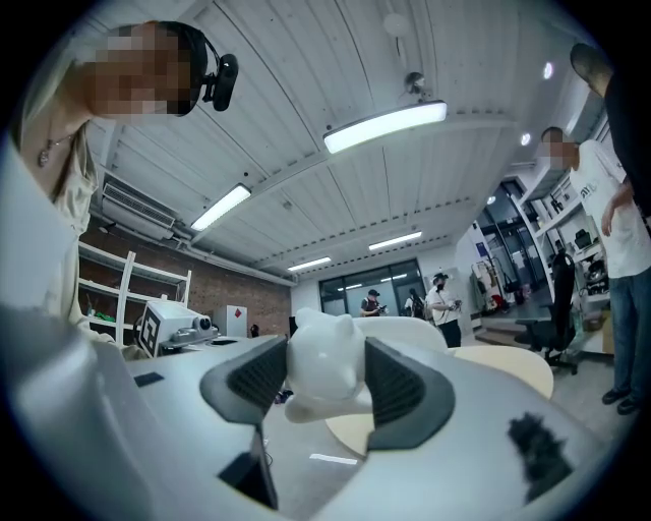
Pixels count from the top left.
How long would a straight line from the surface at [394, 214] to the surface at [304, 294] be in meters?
3.94

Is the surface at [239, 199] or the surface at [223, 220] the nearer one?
surface at [239, 199]

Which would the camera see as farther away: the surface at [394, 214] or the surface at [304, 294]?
surface at [304, 294]

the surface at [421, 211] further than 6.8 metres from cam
no

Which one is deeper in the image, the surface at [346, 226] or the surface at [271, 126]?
surface at [346, 226]

